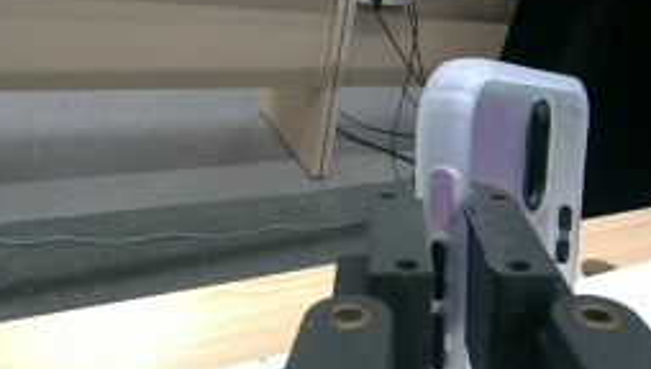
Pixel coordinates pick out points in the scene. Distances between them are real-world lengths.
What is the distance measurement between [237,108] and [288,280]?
1947mm

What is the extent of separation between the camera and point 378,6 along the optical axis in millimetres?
1638

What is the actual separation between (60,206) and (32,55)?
0.419 m

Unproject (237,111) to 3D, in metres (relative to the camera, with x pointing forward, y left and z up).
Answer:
(2.324, 0.353, 0.298)

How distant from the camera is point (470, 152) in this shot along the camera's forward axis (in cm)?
11.2

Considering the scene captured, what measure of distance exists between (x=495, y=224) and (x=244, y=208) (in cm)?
165.9

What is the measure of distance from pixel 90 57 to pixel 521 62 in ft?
3.695

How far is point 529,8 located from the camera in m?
1.366

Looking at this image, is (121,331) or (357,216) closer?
(121,331)

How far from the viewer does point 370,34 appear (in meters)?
1.706

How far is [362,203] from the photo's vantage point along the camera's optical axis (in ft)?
6.054

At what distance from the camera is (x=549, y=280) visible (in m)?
0.075

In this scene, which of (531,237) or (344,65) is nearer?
(531,237)

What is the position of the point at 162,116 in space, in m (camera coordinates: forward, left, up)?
(2.198, 0.612, 0.259)

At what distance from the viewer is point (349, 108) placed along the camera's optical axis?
7.392 ft

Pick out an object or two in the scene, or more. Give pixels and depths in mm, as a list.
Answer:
- case [503, 144]: 126 mm

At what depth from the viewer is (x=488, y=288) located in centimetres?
7.9

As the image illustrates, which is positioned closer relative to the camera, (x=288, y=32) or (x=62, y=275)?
(x=62, y=275)
